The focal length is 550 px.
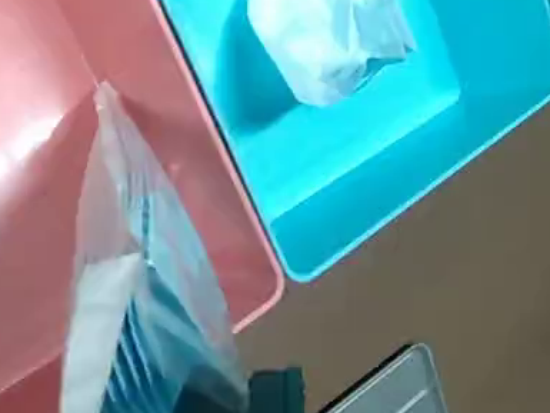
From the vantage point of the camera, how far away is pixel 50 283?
13.01 inches

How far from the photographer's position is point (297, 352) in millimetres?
430

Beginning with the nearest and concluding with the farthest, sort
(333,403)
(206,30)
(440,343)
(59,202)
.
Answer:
(59,202) < (206,30) < (333,403) < (440,343)

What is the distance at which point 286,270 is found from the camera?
0.306 metres

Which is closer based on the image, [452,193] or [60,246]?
[60,246]

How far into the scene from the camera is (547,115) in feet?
2.048

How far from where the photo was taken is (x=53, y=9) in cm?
33.4

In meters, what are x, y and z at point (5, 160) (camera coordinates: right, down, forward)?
(-0.155, -0.026, 0.318)

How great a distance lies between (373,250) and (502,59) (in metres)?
0.206

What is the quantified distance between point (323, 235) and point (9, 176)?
7.56 inches

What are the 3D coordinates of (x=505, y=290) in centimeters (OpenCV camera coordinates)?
(24.2, 8.9, 57.6)

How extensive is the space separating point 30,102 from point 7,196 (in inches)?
2.25

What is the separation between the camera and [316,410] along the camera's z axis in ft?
1.439

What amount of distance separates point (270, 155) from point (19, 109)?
175 mm

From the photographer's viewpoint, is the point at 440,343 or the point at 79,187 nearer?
the point at 79,187

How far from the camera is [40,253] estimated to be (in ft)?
1.076

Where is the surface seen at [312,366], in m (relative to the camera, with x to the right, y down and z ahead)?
(0.030, 0.128, 0.438)

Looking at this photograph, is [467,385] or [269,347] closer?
[269,347]

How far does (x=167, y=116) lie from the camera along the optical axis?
0.992 feet

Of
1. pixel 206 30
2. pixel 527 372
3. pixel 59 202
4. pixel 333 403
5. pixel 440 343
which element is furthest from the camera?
pixel 527 372

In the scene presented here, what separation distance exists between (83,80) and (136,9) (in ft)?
0.283

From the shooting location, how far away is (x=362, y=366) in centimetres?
46.6

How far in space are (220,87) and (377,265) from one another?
0.203 m
